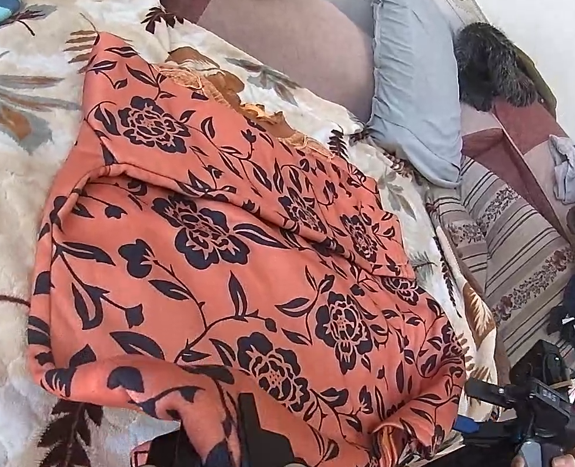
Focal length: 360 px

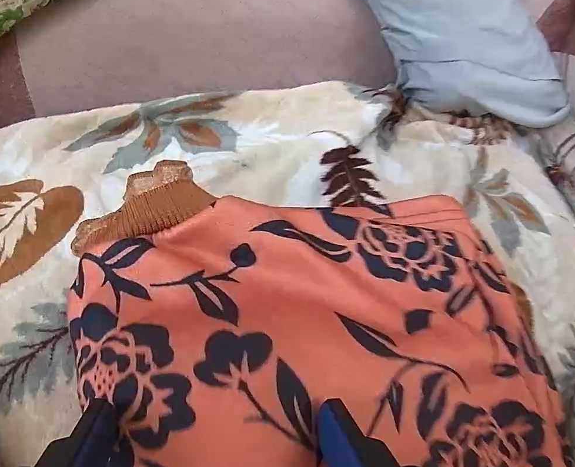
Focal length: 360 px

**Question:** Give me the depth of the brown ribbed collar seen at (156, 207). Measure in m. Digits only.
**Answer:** 0.156

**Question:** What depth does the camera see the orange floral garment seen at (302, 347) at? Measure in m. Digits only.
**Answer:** 0.138

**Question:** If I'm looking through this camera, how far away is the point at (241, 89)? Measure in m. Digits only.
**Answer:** 0.414

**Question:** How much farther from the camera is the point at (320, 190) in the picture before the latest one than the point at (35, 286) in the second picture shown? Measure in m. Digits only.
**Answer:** 0.262

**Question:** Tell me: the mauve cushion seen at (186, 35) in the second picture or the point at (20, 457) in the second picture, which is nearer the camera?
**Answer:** point at (20, 457) in the second picture

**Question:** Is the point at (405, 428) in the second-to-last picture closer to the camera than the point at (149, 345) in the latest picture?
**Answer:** no

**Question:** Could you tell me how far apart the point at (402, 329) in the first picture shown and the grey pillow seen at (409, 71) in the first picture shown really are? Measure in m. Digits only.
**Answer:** 0.627

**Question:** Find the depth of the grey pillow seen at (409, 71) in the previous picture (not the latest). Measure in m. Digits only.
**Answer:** 0.751

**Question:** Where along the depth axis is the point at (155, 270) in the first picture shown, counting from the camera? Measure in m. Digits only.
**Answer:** 0.209

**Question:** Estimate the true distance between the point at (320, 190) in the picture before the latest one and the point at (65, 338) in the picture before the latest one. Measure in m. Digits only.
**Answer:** 0.351

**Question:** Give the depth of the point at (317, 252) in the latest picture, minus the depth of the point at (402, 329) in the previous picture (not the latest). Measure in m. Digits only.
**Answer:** -0.222

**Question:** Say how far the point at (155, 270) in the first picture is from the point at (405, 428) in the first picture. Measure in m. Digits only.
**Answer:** 0.247

